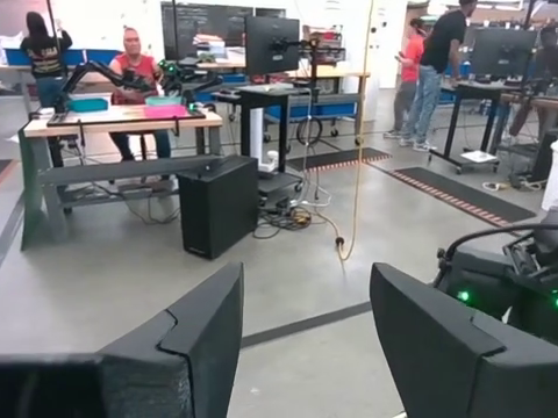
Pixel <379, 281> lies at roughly 9.9 cm from the camera.
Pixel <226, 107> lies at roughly 362.9 cm from the camera.
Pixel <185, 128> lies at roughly 258.1 cm from the camera.
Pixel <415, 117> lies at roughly 505.2 cm from the camera.
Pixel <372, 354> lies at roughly 180.5 cm from the camera.
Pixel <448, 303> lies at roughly 7.9 cm from the camera.
